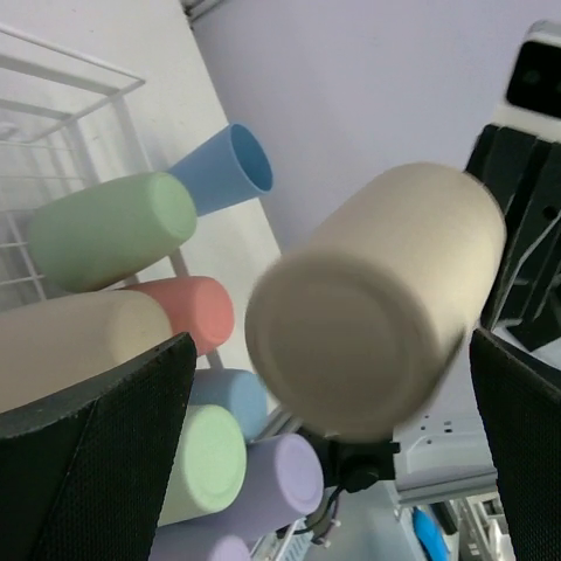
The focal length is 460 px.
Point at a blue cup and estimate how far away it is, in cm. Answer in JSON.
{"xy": [227, 172], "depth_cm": 48.9}
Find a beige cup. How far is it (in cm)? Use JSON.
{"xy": [359, 318], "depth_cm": 12.7}
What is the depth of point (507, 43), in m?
0.724
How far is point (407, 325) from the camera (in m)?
0.123
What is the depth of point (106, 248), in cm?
32.2
